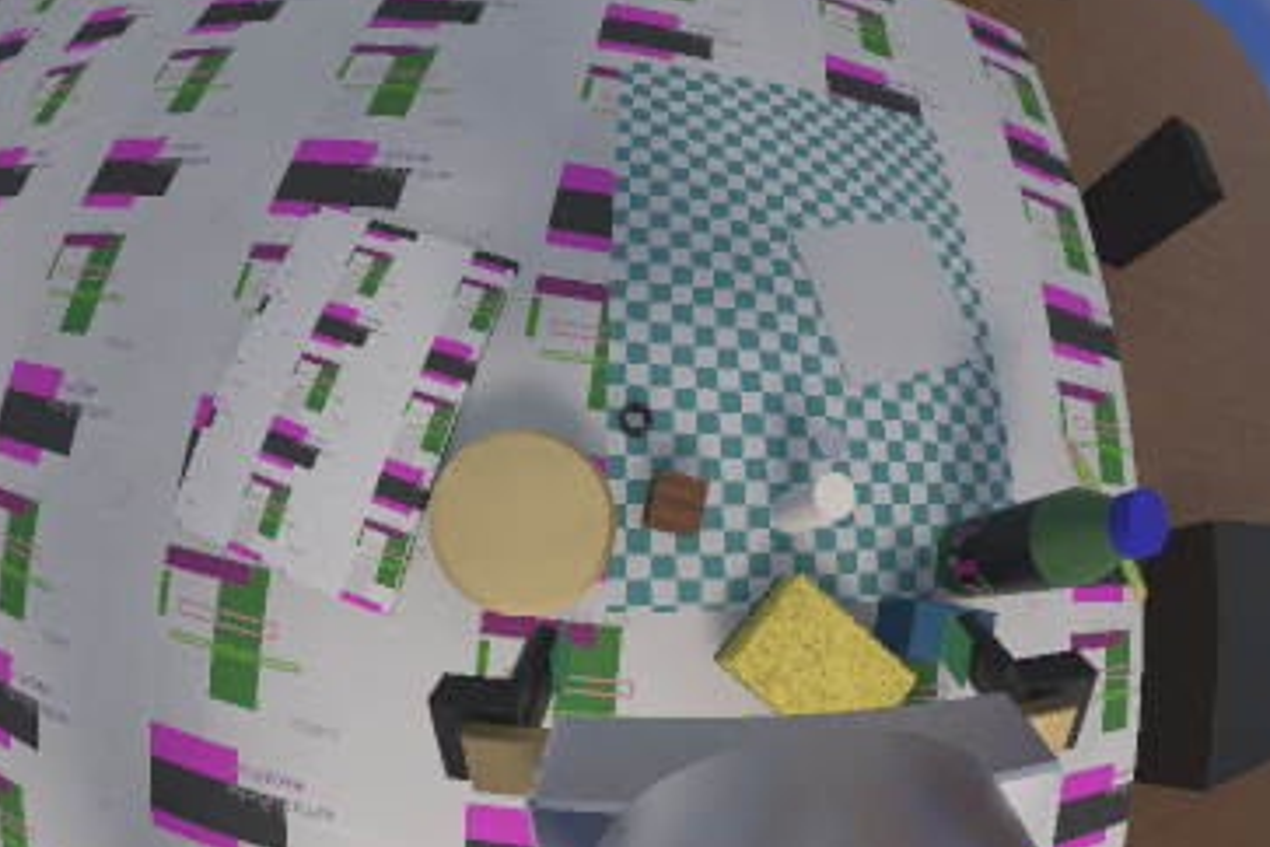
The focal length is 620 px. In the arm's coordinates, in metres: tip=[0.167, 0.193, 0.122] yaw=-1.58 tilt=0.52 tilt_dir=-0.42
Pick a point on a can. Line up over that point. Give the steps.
Can: pixel (523, 523)
Going straight down, the gripper lands at: (662, 629)
Offset right in the image ≈ -0.068 m
Offset up in the image ≈ 0.046 m
Image right, in the arm's axes = (cos(yaw), sin(yaw)) = (cos(-1.58), sin(-1.58)) = (-0.009, -1.000)
Image up, in the arm's axes = (-sin(yaw), cos(yaw)) = (1.000, -0.009)
Move = offset right · image right + offset up · image up = -0.068 · (-0.009, -1.000) + 0.046 · (1.000, -0.009) = (0.047, 0.068) m
Target = tip + move = (0.167, 0.193) + (0.047, 0.068) = (0.214, 0.261) m
Length of the move = √(0.047² + 0.068²) = 0.083 m
Lined up already (within 0.02 m)? 0.083 ≥ 0.02, so no
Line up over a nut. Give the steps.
Nut: pixel (641, 411)
Going straight down, the gripper lands at: (662, 629)
Offset right in the image ≈ -0.012 m
Offset up in the image ≈ 0.111 m
Image right, in the arm's axes = (cos(yaw), sin(yaw)) = (cos(-1.58), sin(-1.58)) = (-0.009, -1.000)
Image up, in the arm's axes = (-sin(yaw), cos(yaw)) = (1.000, -0.009)
Move = offset right · image right + offset up · image up = -0.012 · (-0.009, -1.000) + 0.111 · (1.000, -0.009) = (0.111, 0.011) m
Target = tip + move = (0.167, 0.193) + (0.111, 0.011) = (0.278, 0.204) m
Length of the move = √(0.111² + 0.011²) = 0.112 m
Lined up already (within 0.02 m)? 0.112 ≥ 0.02, so no
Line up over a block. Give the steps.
Block: pixel (676, 502)
Going straight down, the gripper lands at: (662, 629)
Offset right in the image ≈ 0.002 m
Offset up in the image ≈ 0.061 m
Image right, in the arm's axes = (cos(yaw), sin(yaw)) = (cos(-1.58), sin(-1.58)) = (-0.009, -1.000)
Image up, in the arm's axes = (-sin(yaw), cos(yaw)) = (1.000, -0.009)
Move = offset right · image right + offset up · image up = 0.002 · (-0.009, -1.000) + 0.061 · (1.000, -0.009) = (0.061, -0.003) m
Target = tip + move = (0.167, 0.193) + (0.061, -0.003) = (0.228, 0.190) m
Length of the move = √(0.061² + (-0.003)²) = 0.061 m
Lined up already (within 0.02 m)? 0.061 ≥ 0.02, so no
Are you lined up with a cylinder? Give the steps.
Cylinder: pixel (813, 502)
Going straight down, the gripper lands at: (662, 629)
Offset right in the image ≈ 0.057 m
Offset up in the image ≈ 0.057 m
Image right, in the arm's axes = (cos(yaw), sin(yaw)) = (cos(-1.58), sin(-1.58)) = (-0.009, -1.000)
Image up, in the arm's axes = (-sin(yaw), cos(yaw)) = (1.000, -0.009)
Move = offset right · image right + offset up · image up = 0.057 · (-0.009, -1.000) + 0.057 · (1.000, -0.009) = (0.056, -0.058) m
Target = tip + move = (0.167, 0.193) + (0.056, -0.058) = (0.223, 0.135) m
Length of the move = √(0.056² + (-0.058)²) = 0.081 m
Lined up (within 0.02 m)? 0.081 ≥ 0.02, so no
